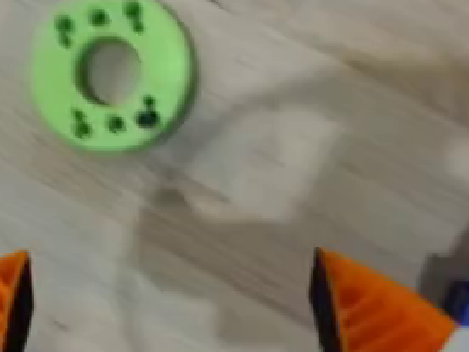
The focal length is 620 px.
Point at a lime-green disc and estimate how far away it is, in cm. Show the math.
Position in the image: (109, 14)
Opposite edges: (31, 70), (194, 70)
Span in the image = 194 - 31 = 163 px
Real span ≈ 9.0 cm
Depth = focal length · real span / span in the image = 620 · 9.0 / 163 = 34.2 cm
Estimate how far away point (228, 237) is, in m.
0.36
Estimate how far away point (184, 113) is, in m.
0.35
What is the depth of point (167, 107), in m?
0.33
